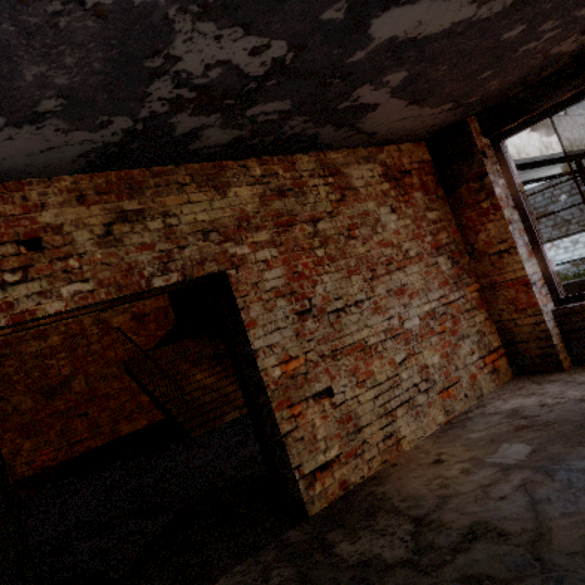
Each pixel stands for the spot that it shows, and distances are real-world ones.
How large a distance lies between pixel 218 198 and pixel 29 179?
1.59 metres

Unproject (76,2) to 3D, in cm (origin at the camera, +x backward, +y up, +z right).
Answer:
(-189, 122, -91)

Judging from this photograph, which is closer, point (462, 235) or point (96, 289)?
point (96, 289)

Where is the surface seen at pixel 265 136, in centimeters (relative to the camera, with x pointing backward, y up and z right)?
(-418, 138, -26)

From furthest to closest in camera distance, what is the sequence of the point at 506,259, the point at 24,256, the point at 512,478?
the point at 506,259 → the point at 512,478 → the point at 24,256

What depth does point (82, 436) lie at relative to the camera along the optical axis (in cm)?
1116

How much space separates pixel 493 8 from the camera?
3.45 m

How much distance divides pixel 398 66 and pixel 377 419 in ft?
10.3

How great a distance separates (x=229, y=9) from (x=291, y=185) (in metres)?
2.53

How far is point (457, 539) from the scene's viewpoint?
10.4ft

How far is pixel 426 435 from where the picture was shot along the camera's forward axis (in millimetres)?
5168

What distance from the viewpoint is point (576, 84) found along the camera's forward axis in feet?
17.6

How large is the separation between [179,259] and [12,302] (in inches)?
51.9

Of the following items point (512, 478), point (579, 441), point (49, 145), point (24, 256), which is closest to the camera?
point (49, 145)

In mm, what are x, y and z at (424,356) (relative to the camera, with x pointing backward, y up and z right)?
(-5456, -694, 1406)

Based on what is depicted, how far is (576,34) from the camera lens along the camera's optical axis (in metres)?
4.63

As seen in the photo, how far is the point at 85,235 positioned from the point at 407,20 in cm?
264

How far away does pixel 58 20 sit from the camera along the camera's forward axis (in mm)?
1937

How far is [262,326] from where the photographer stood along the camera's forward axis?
4.22 meters

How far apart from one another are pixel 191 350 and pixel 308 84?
8755 mm

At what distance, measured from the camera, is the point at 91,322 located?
1191 cm

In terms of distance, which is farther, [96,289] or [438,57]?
[438,57]

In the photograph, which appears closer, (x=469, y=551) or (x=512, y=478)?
(x=469, y=551)
